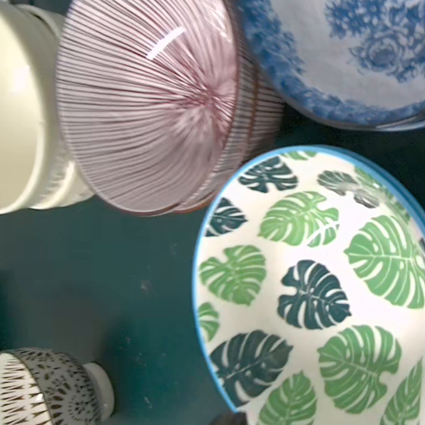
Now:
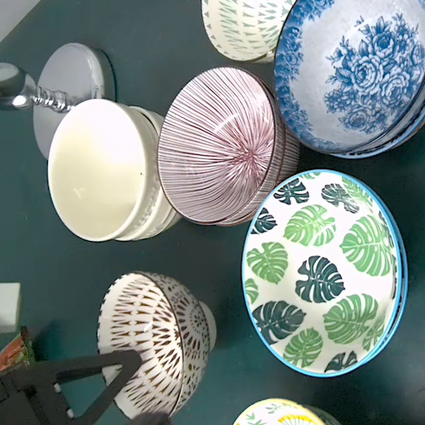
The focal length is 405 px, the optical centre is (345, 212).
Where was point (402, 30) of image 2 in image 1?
out of view
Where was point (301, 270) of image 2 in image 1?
[286, 280]
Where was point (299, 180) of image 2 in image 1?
[280, 159]
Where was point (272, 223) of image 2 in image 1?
[239, 219]
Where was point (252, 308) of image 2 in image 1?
[210, 348]
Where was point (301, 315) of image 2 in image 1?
[285, 350]
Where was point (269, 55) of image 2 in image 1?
out of view
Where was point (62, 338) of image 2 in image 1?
[0, 300]
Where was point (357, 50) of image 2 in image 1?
out of view
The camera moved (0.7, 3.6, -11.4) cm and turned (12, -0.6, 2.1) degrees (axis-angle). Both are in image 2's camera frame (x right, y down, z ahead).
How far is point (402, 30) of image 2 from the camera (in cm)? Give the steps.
Same point in image 1: out of view, so can't triangulate
Estimated depth: about 27.7 cm
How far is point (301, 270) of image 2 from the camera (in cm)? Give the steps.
Same point in image 1: (286, 280)
Lens distortion: small, but non-square pixels can throw off triangulation
Estimated depth: about 31.6 cm
